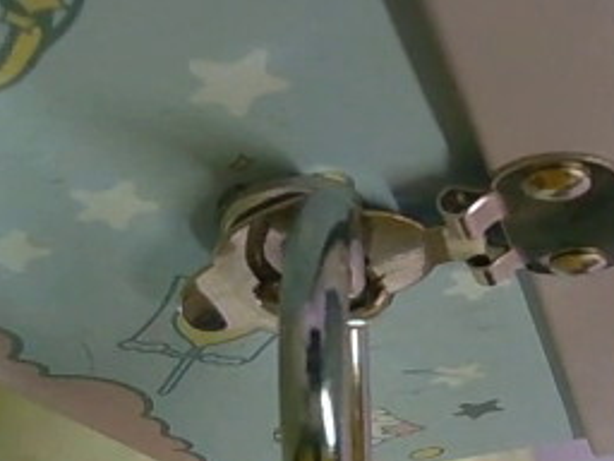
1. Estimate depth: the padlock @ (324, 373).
6.9 centimetres
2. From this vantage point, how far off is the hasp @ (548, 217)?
7.5 centimetres
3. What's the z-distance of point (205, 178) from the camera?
7.4 centimetres
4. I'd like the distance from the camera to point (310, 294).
6.9 centimetres
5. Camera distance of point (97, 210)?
7.8 centimetres
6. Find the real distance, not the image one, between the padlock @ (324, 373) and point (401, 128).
1.9 centimetres
